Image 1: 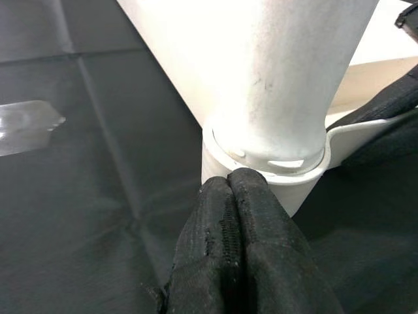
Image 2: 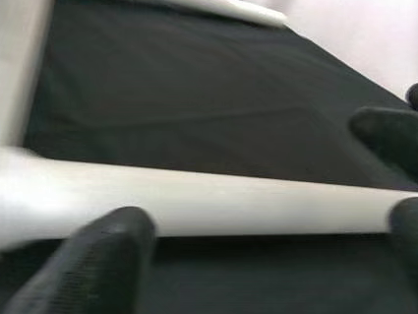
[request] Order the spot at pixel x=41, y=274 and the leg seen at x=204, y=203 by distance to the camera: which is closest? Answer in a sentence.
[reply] Looking at the spot at pixel x=41, y=274 and the leg seen at x=204, y=203, the camera sits closer to the spot at pixel x=41, y=274.
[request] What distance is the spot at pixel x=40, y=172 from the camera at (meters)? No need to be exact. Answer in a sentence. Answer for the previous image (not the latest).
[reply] From where the picture was taken, the spot at pixel x=40, y=172 is about 0.20 meters away.
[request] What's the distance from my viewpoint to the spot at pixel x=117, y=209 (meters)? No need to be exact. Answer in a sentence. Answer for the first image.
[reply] From where the picture was taken, the spot at pixel x=117, y=209 is about 0.18 meters away.
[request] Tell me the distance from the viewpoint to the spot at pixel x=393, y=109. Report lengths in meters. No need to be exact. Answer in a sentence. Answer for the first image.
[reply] The spot at pixel x=393, y=109 sits 0.14 meters from the camera.
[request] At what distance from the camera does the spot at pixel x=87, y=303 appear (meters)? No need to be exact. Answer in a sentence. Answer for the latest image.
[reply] The camera is separated from the spot at pixel x=87, y=303 by 0.07 meters.
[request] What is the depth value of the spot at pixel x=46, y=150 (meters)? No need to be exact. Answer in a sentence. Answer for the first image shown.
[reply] The photo places the spot at pixel x=46, y=150 at a depth of 0.21 meters.
